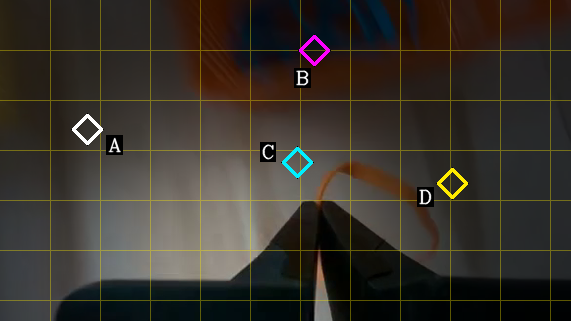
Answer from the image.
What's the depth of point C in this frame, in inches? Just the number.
6.6
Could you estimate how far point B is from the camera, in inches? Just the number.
6.5
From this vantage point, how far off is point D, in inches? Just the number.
6.6
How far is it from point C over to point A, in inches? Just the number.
4.4
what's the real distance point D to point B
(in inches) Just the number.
4.0
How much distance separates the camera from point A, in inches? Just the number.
6.7
